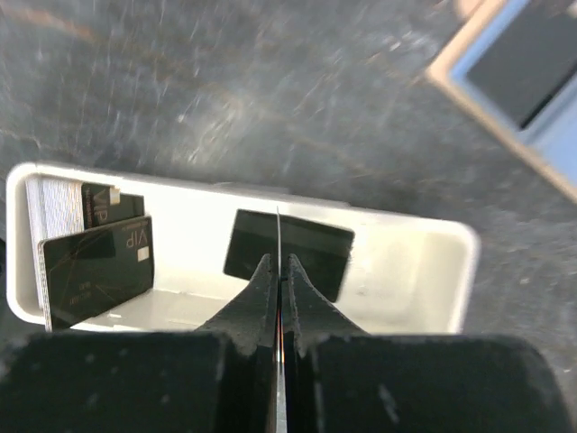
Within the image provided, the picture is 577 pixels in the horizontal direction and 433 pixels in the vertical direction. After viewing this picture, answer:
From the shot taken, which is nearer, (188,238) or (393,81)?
(393,81)

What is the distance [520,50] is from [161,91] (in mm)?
236

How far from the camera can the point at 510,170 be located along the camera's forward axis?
0.872 feet

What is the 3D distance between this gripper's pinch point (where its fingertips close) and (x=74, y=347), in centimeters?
11.7

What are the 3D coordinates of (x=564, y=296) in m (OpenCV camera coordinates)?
(0.198, 0.057, 0.279)

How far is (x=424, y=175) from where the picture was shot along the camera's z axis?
0.27m

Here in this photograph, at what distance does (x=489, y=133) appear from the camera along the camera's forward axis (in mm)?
262

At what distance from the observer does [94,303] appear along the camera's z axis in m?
0.24

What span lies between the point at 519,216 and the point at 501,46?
113 millimetres

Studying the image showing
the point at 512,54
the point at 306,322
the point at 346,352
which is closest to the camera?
the point at 346,352

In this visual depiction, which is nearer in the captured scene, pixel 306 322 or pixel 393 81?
pixel 306 322

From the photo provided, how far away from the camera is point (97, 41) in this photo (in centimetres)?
26.5

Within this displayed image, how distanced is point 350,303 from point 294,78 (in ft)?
0.53

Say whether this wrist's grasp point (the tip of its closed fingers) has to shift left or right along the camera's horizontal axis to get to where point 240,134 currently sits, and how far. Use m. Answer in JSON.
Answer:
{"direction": "left", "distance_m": 0.030}

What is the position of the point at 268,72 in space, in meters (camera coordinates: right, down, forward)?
(-0.014, -0.097, 0.263)

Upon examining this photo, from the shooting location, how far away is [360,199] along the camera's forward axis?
10.81 inches

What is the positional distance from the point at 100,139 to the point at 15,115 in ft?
0.21

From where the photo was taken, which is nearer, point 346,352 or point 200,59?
point 346,352

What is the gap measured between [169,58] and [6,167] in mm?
147

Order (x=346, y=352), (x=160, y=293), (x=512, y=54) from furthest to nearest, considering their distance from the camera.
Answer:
(x=160, y=293), (x=512, y=54), (x=346, y=352)

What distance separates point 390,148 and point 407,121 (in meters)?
0.02

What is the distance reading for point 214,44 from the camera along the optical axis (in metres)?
0.26

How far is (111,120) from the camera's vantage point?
0.27m

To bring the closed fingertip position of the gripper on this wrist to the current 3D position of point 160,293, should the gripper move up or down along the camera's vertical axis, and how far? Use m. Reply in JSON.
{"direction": "down", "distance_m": 0.040}

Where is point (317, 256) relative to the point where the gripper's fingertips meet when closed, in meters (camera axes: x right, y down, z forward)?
(0.024, 0.011, 0.127)

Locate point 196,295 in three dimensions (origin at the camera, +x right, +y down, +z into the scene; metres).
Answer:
(-0.069, 0.059, 0.289)

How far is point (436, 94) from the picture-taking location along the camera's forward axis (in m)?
0.26
